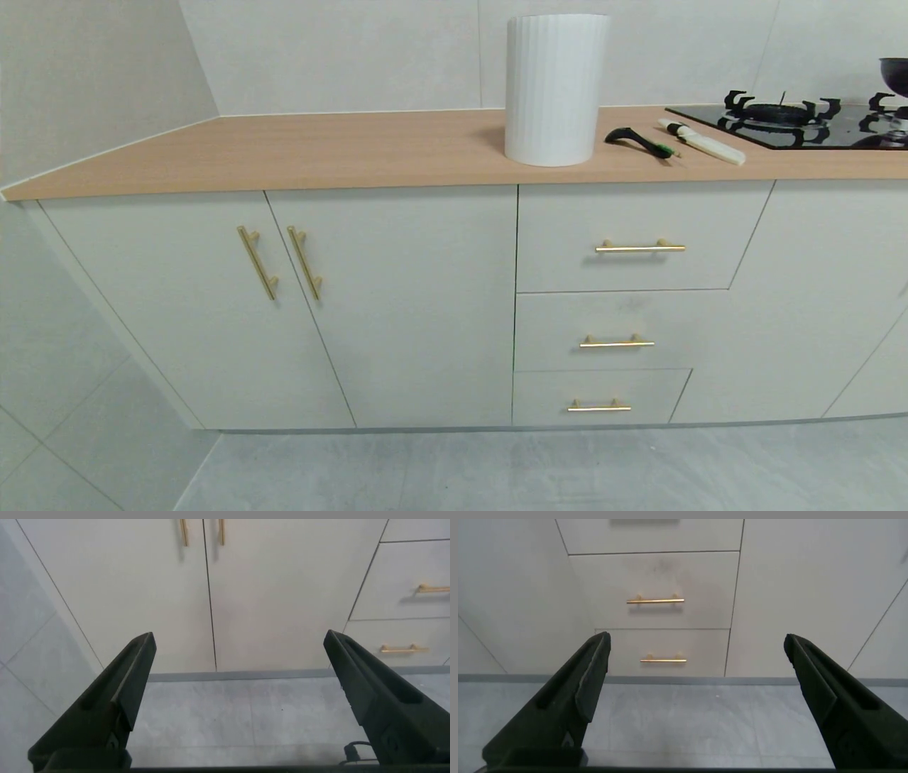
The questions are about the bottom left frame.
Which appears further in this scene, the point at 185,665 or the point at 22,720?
the point at 185,665

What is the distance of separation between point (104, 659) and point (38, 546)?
367 millimetres

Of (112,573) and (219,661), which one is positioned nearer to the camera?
(112,573)

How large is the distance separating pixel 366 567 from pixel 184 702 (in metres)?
0.711

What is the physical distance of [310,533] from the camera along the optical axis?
1.679 feet

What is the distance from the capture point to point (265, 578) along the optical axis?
0.584 meters

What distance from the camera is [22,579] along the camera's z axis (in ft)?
1.797

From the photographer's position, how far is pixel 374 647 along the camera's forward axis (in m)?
0.744

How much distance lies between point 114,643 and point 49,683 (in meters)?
0.198

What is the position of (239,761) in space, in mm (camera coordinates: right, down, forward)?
(52, 345, 706)

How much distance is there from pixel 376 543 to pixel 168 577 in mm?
502

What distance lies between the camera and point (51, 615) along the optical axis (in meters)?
0.629

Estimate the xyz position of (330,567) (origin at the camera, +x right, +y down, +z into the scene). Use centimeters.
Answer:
(26.8, -20.2, 56.5)

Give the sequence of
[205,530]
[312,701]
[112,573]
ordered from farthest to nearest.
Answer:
[312,701] > [112,573] > [205,530]

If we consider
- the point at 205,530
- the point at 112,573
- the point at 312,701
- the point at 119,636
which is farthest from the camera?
the point at 312,701

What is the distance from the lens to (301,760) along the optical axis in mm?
698

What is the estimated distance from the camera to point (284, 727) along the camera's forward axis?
2.543ft

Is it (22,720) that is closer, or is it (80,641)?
(22,720)

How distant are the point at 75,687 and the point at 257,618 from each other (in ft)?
1.977

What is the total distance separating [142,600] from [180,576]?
0.129 metres

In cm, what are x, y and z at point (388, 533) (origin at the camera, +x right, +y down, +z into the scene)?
(37.9, -26.1, 51.4)

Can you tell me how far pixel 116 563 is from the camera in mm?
554

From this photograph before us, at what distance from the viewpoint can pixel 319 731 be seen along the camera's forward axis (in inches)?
29.89
